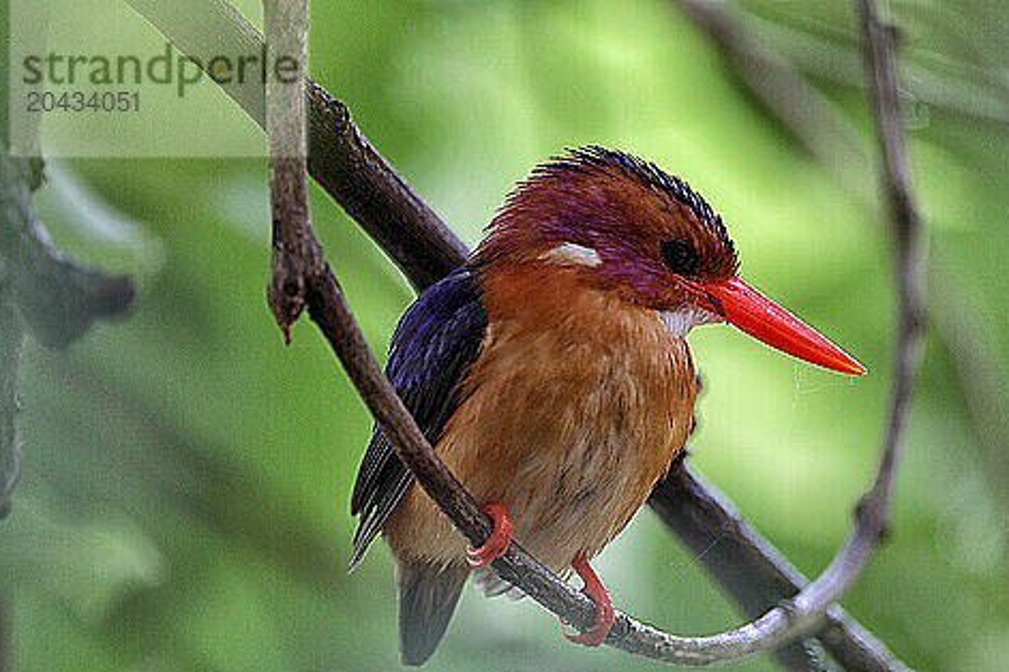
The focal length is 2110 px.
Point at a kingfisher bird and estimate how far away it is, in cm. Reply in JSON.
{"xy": [560, 377], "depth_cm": 31.8}
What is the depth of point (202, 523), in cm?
43.9
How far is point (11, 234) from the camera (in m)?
0.301
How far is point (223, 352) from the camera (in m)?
0.425
